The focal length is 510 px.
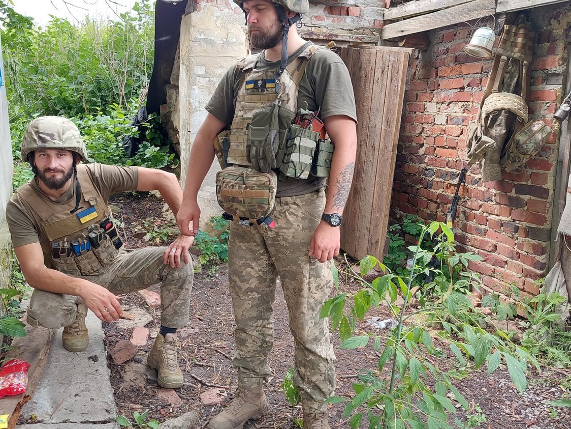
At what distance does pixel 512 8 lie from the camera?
4136 mm

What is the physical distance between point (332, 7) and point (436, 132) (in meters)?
1.75

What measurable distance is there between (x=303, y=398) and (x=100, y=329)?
4.89ft

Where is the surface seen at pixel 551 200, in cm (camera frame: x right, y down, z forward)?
(221, -11, 423)

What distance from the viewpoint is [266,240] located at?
2.34 m

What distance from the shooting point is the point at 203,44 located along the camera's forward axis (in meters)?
4.93

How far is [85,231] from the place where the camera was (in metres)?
2.82

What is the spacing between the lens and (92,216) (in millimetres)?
2797

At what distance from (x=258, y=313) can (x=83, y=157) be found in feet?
4.27

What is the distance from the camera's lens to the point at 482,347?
176cm

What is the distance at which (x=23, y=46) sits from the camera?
8723 mm

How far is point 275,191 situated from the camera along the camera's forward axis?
2.20 m

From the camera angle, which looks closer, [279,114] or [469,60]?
[279,114]

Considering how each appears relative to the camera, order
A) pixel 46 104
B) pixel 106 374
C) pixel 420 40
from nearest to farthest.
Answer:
1. pixel 106 374
2. pixel 420 40
3. pixel 46 104

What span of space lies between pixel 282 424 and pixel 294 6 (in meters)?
2.02

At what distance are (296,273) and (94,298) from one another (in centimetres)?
97

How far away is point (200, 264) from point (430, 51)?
11.3ft

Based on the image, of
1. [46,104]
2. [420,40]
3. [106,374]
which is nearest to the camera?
[106,374]

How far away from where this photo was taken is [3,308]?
2825 mm

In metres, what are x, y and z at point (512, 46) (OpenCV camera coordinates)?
(1.87, -1.39, 4.21)

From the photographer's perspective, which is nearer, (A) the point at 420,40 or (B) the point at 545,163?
(B) the point at 545,163

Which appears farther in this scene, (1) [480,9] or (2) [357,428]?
(1) [480,9]

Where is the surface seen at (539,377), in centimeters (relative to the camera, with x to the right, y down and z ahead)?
(174, 111, 349)
